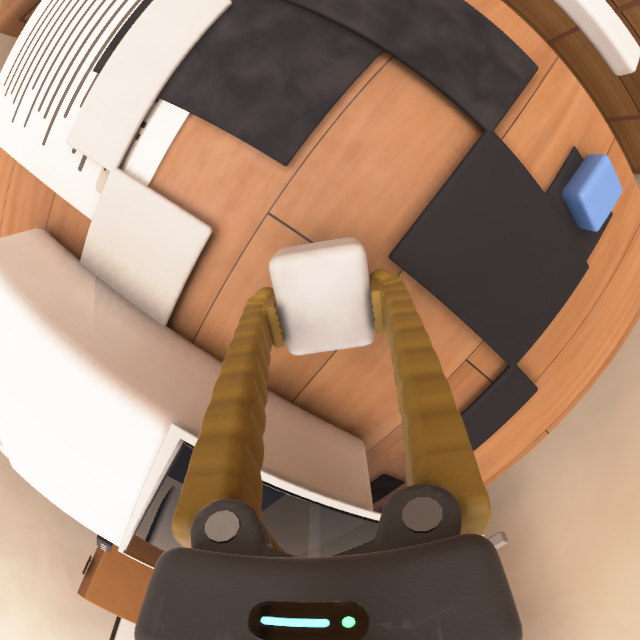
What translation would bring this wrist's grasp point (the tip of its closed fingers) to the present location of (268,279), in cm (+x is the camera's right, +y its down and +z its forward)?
(-5.6, -2.7, 5.0)

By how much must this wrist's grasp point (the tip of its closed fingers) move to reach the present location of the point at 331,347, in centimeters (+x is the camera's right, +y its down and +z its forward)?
(0.4, 3.4, -1.6)

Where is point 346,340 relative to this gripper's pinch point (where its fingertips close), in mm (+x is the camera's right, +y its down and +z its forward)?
(15, 29, -19)

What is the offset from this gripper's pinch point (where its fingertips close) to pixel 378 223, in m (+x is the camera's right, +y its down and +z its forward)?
(0.051, -0.079, 0.027)

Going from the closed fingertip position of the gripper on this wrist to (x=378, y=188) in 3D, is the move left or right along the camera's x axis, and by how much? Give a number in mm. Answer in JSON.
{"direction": "right", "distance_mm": 50}

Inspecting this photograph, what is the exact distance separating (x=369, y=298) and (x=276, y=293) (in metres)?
0.067

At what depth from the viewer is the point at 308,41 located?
0.182 meters

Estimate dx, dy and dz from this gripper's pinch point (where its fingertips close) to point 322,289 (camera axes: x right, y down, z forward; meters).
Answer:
(-0.003, -0.008, -0.034)

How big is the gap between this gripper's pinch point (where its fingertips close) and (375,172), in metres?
0.133

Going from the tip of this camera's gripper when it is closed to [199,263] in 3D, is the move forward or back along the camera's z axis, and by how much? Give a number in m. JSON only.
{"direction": "forward", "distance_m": 0.044}

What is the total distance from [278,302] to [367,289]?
0.064m

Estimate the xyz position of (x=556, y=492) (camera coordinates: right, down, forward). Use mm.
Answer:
(496, 362, 379)

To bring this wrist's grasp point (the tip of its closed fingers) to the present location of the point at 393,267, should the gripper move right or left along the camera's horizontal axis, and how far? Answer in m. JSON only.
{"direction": "right", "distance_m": 0.069}

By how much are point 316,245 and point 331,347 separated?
7.8 cm

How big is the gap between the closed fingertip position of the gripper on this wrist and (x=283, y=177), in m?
0.126

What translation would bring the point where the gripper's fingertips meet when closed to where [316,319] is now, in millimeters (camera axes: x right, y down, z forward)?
(-7, 13, -25)

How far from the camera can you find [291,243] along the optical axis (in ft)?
0.884

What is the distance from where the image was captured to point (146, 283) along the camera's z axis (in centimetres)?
27.2

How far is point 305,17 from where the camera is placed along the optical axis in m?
0.169

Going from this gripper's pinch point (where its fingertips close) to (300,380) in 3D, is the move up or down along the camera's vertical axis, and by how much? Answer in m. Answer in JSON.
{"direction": "down", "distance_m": 0.084}
